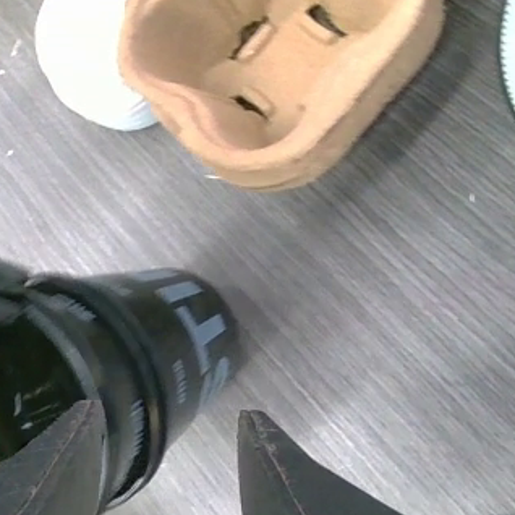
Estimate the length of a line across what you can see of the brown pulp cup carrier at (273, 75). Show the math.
Actual span ≈ 10.7 cm
Endpoints: (123, 75), (413, 75)
Span in the image = 413 − 123 = 290 px
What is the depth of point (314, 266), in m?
0.28
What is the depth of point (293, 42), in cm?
26.3
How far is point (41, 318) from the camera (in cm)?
17.8
